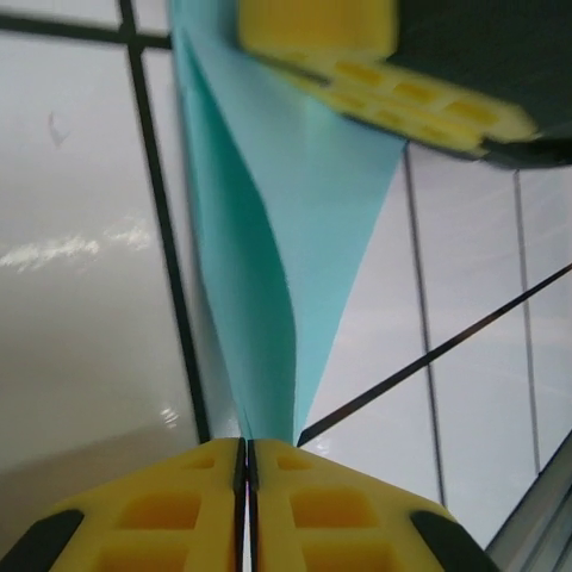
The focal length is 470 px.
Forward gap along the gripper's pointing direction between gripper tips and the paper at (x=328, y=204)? approx. 6cm
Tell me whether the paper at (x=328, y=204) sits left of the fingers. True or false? false
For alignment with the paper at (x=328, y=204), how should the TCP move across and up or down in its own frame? 2cm to the right, 3cm up
